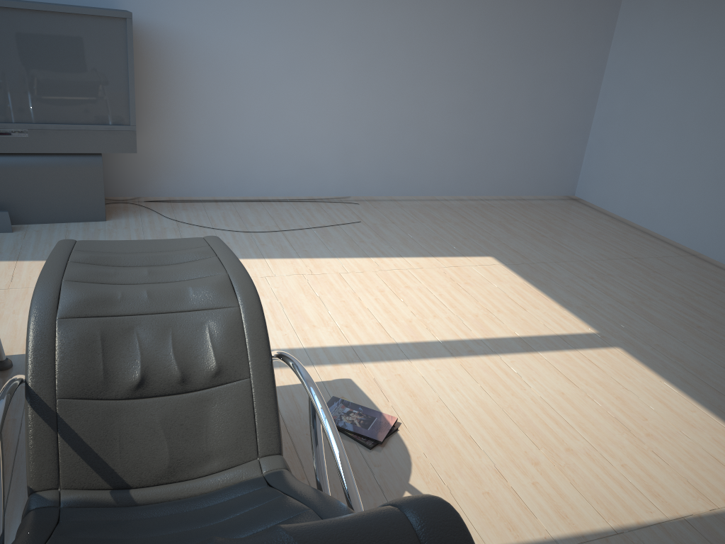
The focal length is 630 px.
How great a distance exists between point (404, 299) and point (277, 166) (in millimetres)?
2096

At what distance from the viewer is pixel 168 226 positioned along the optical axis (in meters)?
4.65

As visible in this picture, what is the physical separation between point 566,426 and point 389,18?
3759 millimetres

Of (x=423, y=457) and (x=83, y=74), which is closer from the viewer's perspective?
(x=423, y=457)

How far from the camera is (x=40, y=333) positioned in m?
1.85

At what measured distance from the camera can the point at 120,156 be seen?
4917 millimetres

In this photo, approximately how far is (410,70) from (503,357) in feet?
10.1

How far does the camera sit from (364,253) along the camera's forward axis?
4.56 meters

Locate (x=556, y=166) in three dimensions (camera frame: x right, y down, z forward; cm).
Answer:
(200, -108, 645)

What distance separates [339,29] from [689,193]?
3.26m

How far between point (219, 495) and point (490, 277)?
3.03 metres

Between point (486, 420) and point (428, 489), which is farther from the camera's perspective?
point (486, 420)

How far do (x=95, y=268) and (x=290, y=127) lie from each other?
3.36 meters

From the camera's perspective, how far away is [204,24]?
4755 millimetres

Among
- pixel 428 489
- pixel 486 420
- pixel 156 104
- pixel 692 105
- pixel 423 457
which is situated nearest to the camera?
pixel 428 489

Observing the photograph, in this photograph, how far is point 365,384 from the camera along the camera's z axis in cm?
296

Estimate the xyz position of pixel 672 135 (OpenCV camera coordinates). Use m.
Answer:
(2.71, -1.19, 5.49)

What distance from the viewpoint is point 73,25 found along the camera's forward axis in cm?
410

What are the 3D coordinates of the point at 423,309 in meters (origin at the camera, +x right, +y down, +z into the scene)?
(0.37, 0.22, 3.80)

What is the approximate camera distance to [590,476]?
2.52 meters

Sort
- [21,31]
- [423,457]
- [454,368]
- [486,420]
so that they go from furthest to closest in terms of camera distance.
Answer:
[21,31] → [454,368] → [486,420] → [423,457]

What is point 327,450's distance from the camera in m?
2.50

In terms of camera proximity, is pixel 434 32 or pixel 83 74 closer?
pixel 83 74
